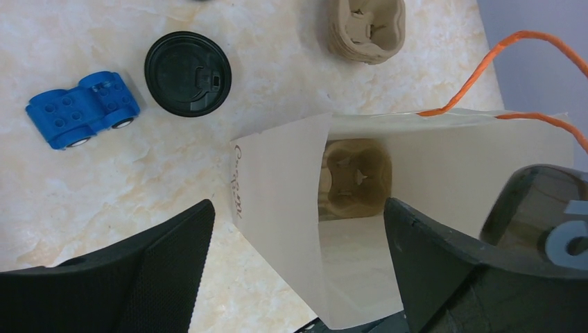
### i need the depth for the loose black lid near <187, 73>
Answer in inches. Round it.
13 in

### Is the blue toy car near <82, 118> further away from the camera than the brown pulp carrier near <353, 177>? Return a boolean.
False

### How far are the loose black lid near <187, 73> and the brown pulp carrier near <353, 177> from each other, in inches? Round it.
10 in

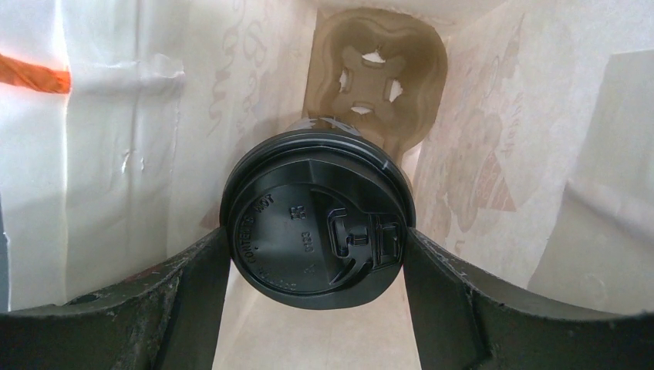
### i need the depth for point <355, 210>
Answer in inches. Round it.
5 in

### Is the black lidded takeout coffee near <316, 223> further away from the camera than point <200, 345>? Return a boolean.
True

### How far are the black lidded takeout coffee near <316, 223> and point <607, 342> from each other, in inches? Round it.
4 in

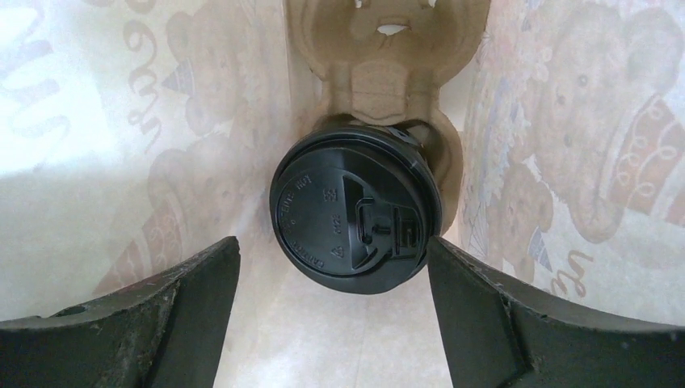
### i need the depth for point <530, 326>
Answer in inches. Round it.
3 in

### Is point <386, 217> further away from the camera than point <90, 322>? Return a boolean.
True

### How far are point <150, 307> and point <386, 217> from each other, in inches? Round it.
5 in

